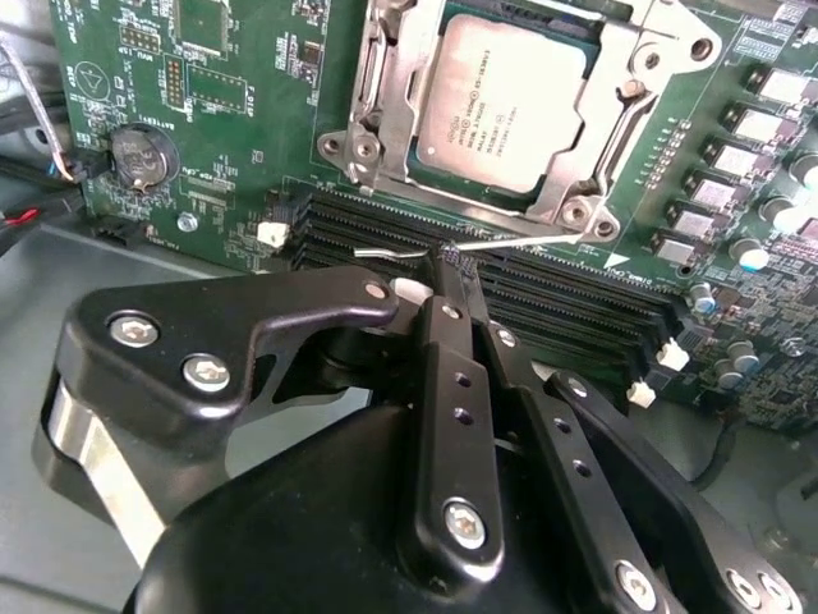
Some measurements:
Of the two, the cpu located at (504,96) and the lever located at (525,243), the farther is the lever.
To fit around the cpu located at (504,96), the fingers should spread 44 millimeters.
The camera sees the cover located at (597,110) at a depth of 140 millimeters.
